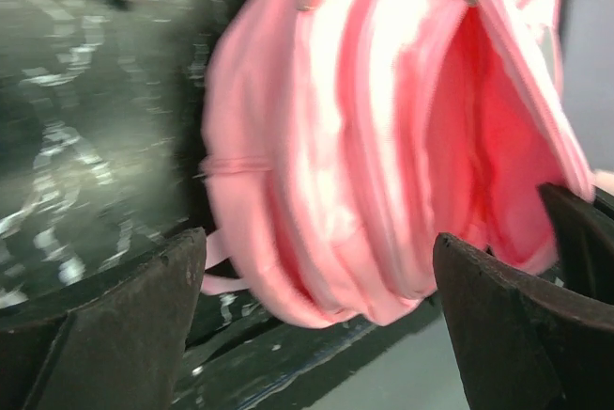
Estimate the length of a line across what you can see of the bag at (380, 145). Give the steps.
Actual span ≈ 21.1 cm
Edges: (207, 145), (577, 145)
Apparent span = 577 − 207 = 370 px
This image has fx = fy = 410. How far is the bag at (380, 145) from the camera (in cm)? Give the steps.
Distance = focal length × actual span / apparent span = 410 × 21.1 / 370 = 23.4 cm
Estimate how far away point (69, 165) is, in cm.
22.9
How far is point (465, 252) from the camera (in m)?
0.119
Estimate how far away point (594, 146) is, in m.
0.666
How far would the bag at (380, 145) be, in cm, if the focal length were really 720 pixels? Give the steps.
Distance = focal length × actual span / apparent span = 720 × 21.1 / 370 = 41.1 cm
